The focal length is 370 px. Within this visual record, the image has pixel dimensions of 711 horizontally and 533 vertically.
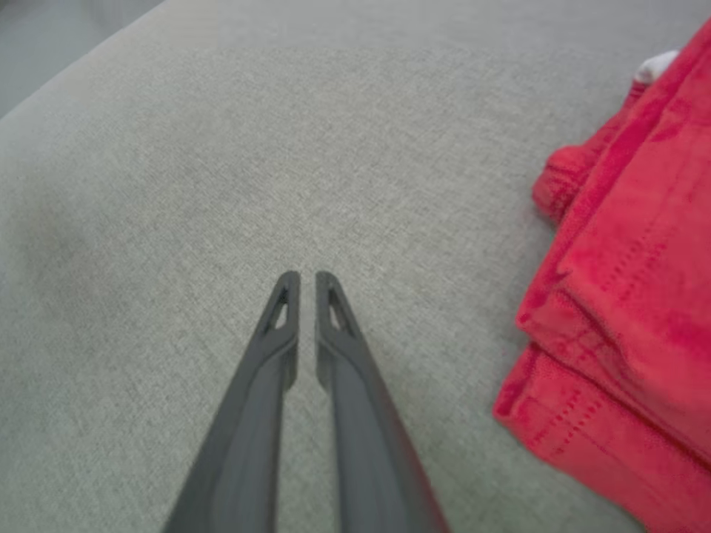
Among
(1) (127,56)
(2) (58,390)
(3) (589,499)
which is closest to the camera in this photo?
(3) (589,499)

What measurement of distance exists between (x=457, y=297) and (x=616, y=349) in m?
0.06

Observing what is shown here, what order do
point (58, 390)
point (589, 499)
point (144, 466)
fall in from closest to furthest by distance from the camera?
point (589, 499) < point (144, 466) < point (58, 390)

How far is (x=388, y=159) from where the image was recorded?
18.0 centimetres

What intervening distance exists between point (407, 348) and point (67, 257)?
191 mm

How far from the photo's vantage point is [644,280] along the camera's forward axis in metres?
0.10

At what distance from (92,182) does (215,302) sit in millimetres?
138

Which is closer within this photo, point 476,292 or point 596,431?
point 596,431

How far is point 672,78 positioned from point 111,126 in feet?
0.99

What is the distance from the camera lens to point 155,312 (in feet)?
0.52

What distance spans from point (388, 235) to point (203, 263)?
0.09 meters

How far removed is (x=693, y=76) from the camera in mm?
120

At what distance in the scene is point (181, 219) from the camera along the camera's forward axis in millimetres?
182

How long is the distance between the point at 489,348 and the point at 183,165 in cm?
18.6

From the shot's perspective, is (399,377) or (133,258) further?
(133,258)

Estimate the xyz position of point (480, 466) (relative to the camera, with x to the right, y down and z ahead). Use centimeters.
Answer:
(3.8, 6.1, 11.5)

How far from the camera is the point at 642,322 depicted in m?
0.09

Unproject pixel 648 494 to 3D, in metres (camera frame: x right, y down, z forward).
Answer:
(0.073, 0.057, 0.096)

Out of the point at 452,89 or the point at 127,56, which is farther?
the point at 127,56

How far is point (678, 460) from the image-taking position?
9.5cm

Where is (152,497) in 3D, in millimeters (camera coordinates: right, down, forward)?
(-75, 86, 125)

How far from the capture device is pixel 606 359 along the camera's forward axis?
0.10 metres

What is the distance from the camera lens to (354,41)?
0.24 m
